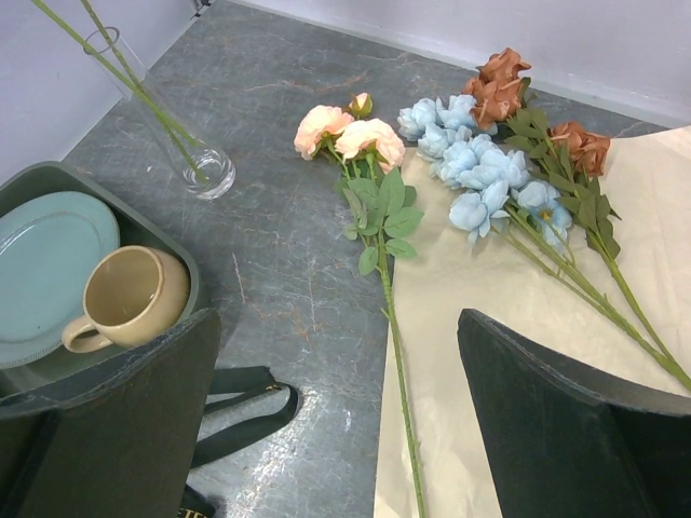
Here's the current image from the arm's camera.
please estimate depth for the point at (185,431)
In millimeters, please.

Approximately 116 mm.

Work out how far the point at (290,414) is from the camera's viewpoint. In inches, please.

Estimated at 16.0 in.

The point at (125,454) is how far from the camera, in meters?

The point at (125,454) sits about 0.085 m away.

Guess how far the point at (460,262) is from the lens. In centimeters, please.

The point at (460,262) sits about 44.2 cm away.

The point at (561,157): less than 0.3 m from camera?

No.

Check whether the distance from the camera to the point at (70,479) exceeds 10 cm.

No.

